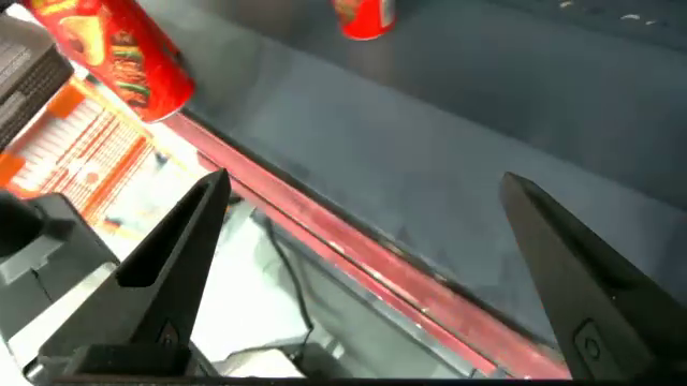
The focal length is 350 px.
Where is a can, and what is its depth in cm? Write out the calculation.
Location: (363, 25)
Edge pixels: (339, 19), (394, 19)
Size in the image = 394 - 339 = 55 px
Real size ≈ 6.4 cm
Depth = focal length * real size / size in the image = 350 * 6.4 / 55 = 40.7 cm
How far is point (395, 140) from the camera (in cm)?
35.5
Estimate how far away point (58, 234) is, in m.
0.513
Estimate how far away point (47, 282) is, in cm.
47.5
